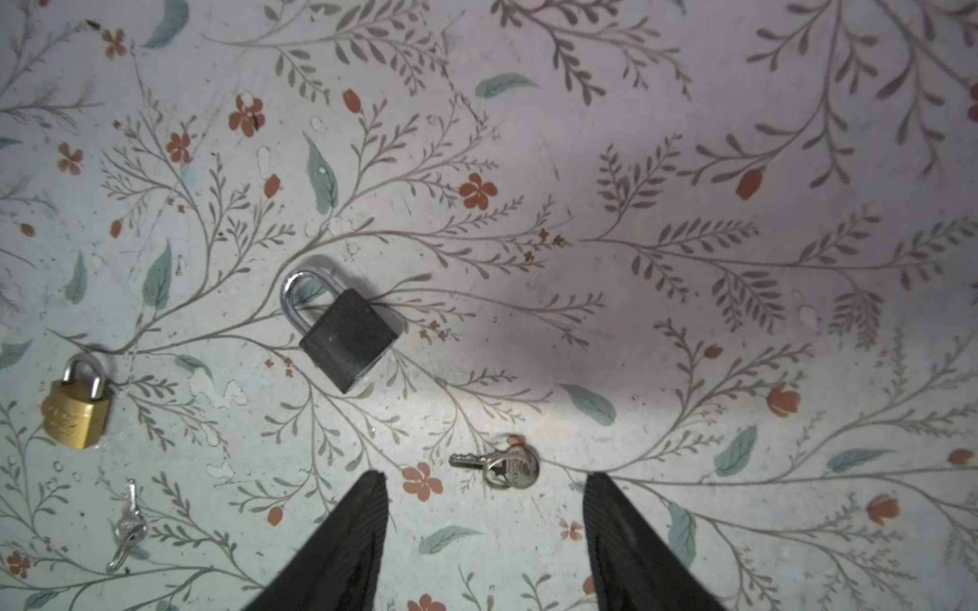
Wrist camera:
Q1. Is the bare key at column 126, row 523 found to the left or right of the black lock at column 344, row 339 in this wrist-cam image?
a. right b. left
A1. b

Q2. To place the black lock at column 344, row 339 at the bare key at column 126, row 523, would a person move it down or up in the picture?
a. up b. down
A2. b

